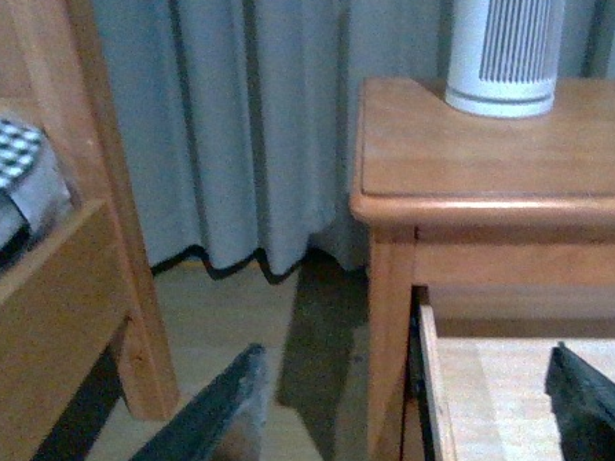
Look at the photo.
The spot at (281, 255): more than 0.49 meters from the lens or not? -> Yes
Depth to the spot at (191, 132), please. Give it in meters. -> 1.030 meters
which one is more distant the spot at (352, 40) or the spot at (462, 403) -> The spot at (352, 40)
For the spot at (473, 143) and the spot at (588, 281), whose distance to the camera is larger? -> The spot at (473, 143)
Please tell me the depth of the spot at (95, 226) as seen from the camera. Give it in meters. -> 0.616 meters
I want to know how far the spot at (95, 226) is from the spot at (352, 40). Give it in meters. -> 0.470 meters
